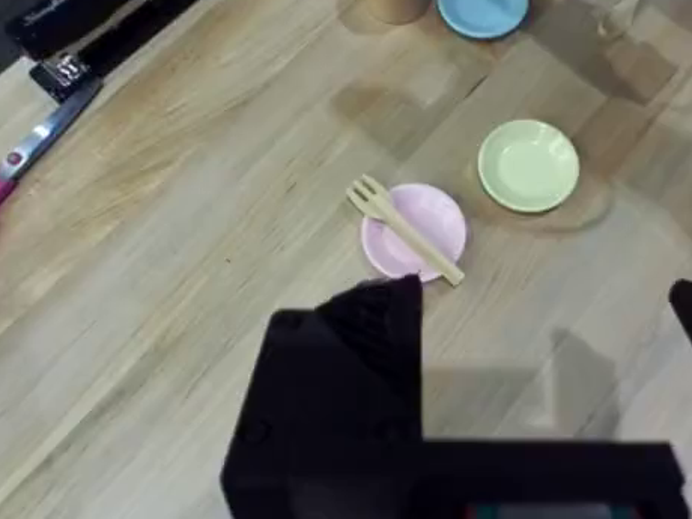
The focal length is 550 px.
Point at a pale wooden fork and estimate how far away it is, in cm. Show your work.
Pixel: (370, 197)
Opposite edges: (355, 181), (458, 284)
Size in the image = √((458 − 355)² + (284 − 181)²) = 146 px
True size ≈ 11.4 cm
Distance = focal length × true size / size in the image = 550 × 11.4 / 146 = 42.9 cm
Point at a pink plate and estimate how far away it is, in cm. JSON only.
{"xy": [426, 205], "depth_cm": 42.5}
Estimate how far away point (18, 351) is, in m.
0.395
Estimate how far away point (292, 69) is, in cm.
46.6
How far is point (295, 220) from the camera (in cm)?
42.7
